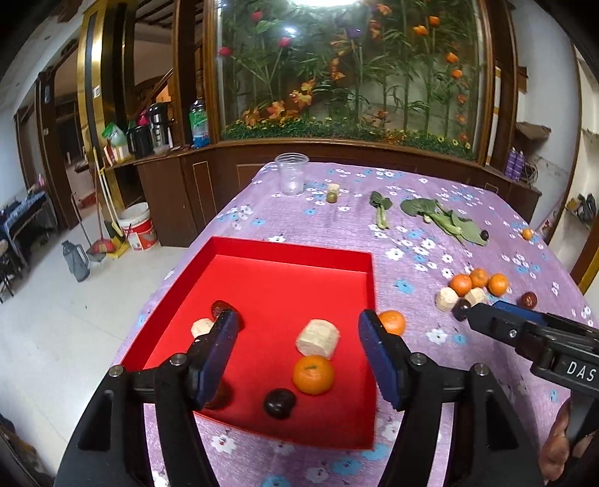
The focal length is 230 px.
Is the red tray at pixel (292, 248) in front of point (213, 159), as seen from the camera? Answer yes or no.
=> yes
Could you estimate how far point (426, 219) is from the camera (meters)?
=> approximately 0.424m
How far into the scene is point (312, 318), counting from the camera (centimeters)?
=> approximately 25.3cm
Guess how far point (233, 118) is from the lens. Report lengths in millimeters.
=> approximately 1280mm
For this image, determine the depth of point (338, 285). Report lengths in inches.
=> approximately 11.6in
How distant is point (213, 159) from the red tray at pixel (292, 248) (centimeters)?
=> approximately 132.1cm
